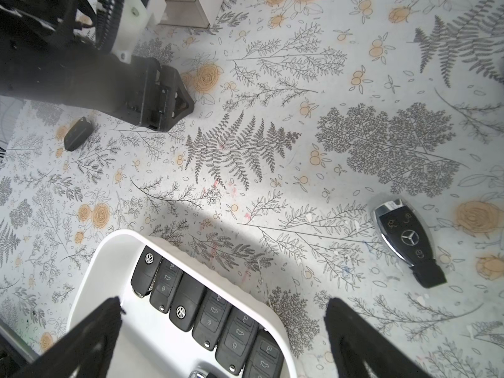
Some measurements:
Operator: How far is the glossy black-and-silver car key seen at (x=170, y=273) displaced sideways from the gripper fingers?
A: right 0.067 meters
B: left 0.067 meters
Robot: B
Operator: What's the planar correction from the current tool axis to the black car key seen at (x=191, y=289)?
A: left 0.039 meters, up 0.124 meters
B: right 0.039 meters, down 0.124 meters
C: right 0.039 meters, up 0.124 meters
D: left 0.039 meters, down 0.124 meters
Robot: D
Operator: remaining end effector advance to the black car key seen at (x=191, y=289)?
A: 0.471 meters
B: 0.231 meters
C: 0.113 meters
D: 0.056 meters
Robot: C
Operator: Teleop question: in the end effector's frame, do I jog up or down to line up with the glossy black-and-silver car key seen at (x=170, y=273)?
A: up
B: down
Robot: B
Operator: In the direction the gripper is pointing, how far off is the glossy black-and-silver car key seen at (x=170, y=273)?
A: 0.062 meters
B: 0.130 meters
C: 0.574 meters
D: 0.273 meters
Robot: B
